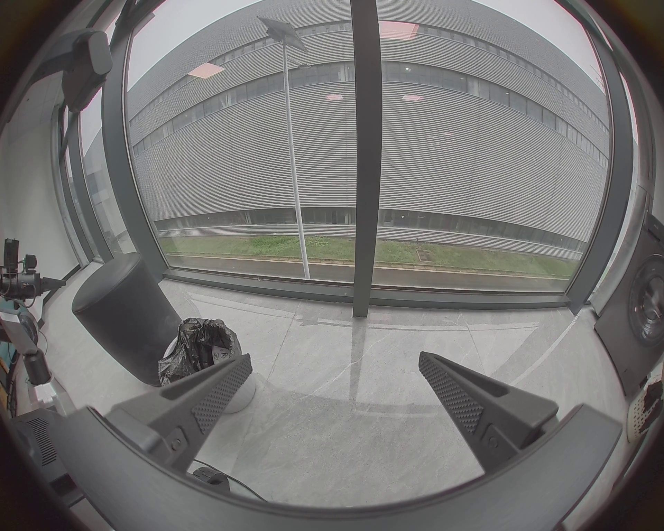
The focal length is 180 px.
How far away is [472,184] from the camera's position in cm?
52.8

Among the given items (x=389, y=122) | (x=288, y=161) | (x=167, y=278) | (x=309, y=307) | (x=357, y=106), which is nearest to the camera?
(x=357, y=106)

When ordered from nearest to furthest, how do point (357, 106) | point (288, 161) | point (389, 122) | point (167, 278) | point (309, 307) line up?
point (357, 106) → point (389, 122) → point (288, 161) → point (309, 307) → point (167, 278)

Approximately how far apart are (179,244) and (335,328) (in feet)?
3.729

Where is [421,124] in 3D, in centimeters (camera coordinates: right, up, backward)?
(29.5, 46.8, -45.8)

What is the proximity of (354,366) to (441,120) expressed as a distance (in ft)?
2.930

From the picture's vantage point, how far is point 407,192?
0.613m

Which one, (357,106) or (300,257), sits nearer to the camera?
(357,106)

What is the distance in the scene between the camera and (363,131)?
39.2 cm

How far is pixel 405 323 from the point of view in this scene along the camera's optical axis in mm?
728

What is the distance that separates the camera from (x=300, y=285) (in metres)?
0.905

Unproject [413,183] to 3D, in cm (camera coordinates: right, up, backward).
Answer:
(29.9, 30.5, -59.0)

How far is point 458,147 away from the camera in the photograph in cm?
47.0

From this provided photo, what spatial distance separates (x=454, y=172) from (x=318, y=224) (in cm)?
56.9

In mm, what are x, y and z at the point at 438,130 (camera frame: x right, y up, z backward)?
(355, 454, -455)

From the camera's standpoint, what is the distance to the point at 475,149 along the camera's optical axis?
0.456 meters

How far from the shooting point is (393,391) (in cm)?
50.0

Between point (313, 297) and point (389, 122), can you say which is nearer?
point (389, 122)

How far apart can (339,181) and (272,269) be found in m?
0.562

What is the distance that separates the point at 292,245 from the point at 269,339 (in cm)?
43.0

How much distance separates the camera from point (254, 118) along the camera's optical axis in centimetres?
53.3

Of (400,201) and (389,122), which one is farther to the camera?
(400,201)

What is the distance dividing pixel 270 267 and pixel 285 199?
37.9 cm
